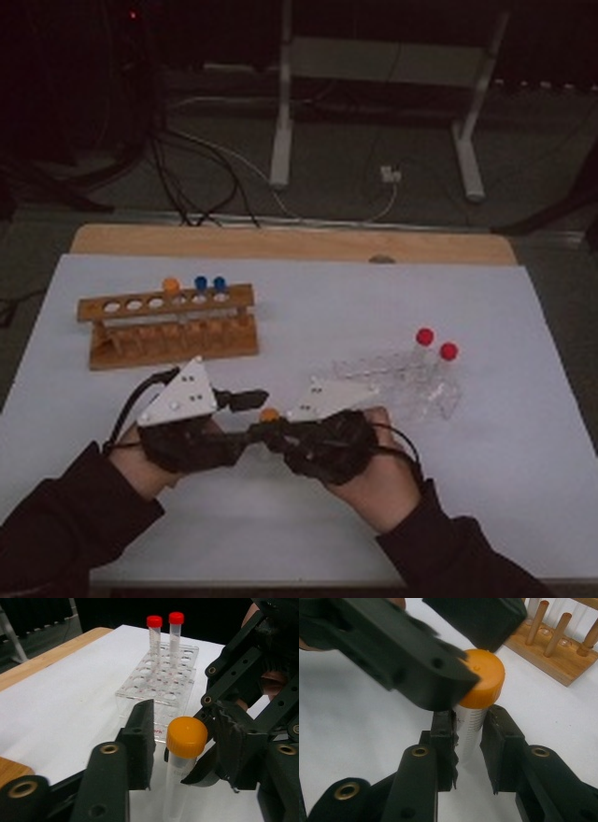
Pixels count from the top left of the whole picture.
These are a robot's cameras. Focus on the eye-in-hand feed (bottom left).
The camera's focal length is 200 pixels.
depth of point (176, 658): 31.2 centimeters.
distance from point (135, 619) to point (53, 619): 144.7 centimeters.
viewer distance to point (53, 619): 225.5 centimeters.
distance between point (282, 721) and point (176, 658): 22.9 centimeters.
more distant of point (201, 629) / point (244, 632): Point (201, 629).
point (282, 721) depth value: 10.1 centimeters.
